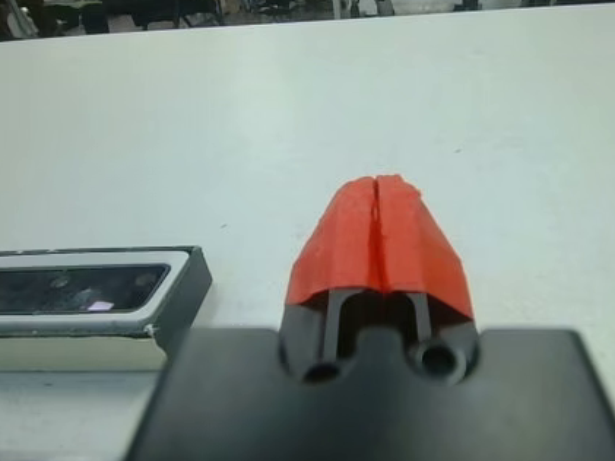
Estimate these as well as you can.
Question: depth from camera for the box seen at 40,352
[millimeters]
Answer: Roughly 171 mm.

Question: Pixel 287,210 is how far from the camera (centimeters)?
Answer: Roughly 24.1 cm from the viewpoint.

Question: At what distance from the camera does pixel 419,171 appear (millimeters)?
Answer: 252 mm.

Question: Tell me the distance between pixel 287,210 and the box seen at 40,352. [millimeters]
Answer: I'd say 122 mm.

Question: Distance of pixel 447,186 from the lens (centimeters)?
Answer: It's roughly 23.5 cm from the lens.

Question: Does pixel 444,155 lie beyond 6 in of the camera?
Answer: Yes

